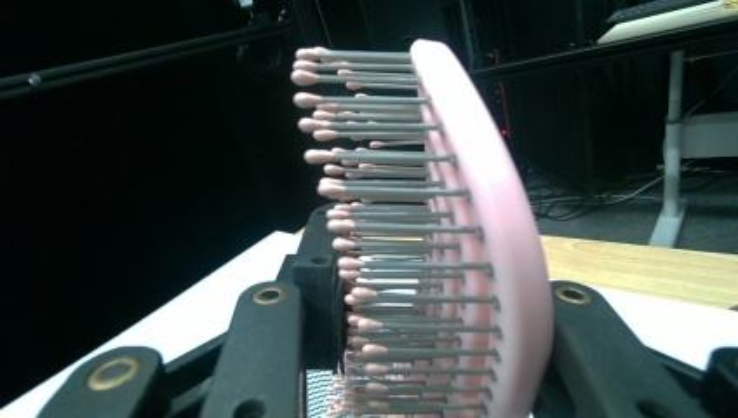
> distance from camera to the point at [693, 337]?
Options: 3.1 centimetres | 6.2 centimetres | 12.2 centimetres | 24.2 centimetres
24.2 centimetres
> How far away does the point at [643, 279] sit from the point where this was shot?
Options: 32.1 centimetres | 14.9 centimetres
32.1 centimetres
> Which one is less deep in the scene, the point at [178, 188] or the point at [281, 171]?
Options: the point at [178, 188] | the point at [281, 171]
the point at [178, 188]
